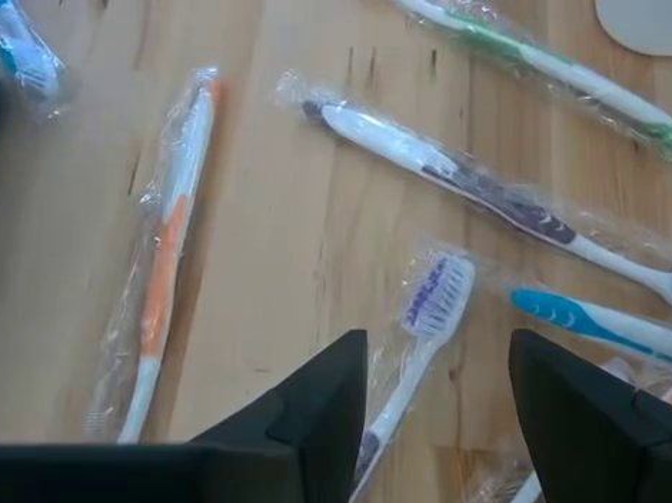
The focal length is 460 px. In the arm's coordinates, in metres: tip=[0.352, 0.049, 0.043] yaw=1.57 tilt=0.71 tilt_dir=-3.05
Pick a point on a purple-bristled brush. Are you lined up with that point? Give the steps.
Purple-bristled brush: pixel (438, 300)
Spot straight below the gripper: (448, 371)
Gap right in the picture ≈ -0.002 m
Gap up in the picture ≈ 0.021 m
Picture right, in the arm's axes = (cos(yaw), sin(yaw)) = (cos(1.57), sin(1.57)) = (0.001, 1.000)
Picture up, in the arm's axes = (-sin(yaw), cos(yaw)) = (-1.000, 0.001)
Move = gap right × picture right + gap up × picture up = -0.002 × (0.001, 1.000) + 0.021 × (-1.000, 0.001) = (-0.021, -0.002) m
Target = tip + move = (0.352, 0.049) + (-0.021, -0.002) = (0.331, 0.047) m
Distance to move = √((-0.021)² + (-0.002)²) = 0.021 m
Lined up (within 0.02 m)? 0.021 ≥ 0.02, so no
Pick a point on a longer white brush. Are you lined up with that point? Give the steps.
Longer white brush: pixel (518, 212)
Spot straight below the gripper: (448, 371)
Gap right in the picture ≈ 0.028 m
Gap up in the picture ≈ 0.057 m
Picture right, in the arm's axes = (cos(yaw), sin(yaw)) = (cos(1.57), sin(1.57)) = (0.001, 1.000)
Picture up, in the arm's axes = (-sin(yaw), cos(yaw)) = (-1.000, 0.001)
Move = gap right × picture right + gap up × picture up = 0.028 × (0.001, 1.000) + 0.057 × (-1.000, 0.001) = (-0.057, 0.028) m
Target = tip + move = (0.352, 0.049) + (-0.057, 0.028) = (0.295, 0.077) m
Distance to move = √((-0.057)² + 0.028²) = 0.064 m
Lined up (within 0.02 m)? 0.064 ≥ 0.02, so no
